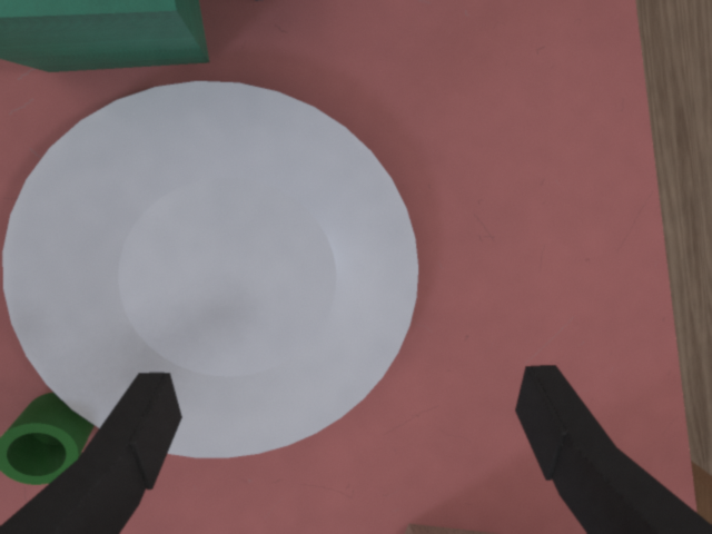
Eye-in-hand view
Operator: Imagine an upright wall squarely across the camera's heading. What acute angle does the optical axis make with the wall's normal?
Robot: roughly 68 degrees
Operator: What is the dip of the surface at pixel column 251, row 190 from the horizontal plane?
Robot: roughly 0 degrees
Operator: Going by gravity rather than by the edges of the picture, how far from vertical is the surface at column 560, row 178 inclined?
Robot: roughly 90 degrees
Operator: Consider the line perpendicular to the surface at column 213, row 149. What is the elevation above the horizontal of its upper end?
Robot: roughly 67 degrees
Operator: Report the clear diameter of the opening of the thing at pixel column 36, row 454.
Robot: roughly 2 centimeters
